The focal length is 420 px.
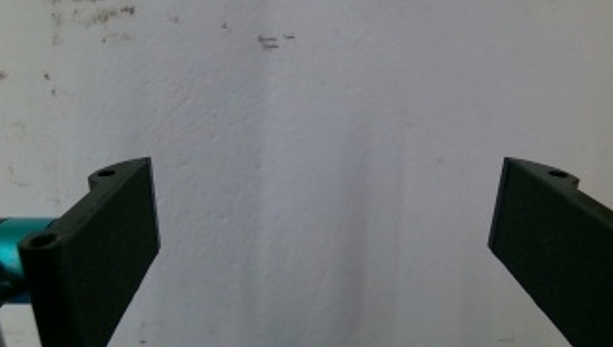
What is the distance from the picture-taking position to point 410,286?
185mm

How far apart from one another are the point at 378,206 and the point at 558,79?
9.5 centimetres

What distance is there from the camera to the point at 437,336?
185 mm

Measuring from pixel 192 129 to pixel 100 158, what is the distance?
44 millimetres

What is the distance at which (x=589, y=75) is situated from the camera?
0.600 ft

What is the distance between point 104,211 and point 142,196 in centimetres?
1.7

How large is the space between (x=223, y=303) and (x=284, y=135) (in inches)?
3.16

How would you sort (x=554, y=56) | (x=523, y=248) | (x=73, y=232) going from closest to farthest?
(x=73, y=232) → (x=523, y=248) → (x=554, y=56)

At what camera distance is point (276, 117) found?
0.604ft

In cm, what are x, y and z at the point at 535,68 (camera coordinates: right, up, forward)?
(9.9, 4.6, 18.3)

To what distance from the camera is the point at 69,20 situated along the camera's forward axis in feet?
0.60

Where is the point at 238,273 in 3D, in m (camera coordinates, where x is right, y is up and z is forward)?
(-0.031, -0.045, 0.185)

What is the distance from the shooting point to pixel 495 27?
183mm

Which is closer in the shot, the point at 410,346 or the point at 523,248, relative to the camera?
the point at 523,248

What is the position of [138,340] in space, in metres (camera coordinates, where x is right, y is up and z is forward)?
(-0.076, -0.076, 0.186)

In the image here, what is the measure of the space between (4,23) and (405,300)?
0.726 feet

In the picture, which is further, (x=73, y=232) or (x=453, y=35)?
(x=453, y=35)

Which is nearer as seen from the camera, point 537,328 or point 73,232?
point 73,232

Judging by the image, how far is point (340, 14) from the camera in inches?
7.23

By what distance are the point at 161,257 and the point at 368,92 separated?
11.8 cm

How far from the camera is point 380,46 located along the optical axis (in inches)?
7.23

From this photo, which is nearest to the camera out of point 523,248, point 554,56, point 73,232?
point 73,232

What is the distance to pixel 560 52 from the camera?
18.3 cm
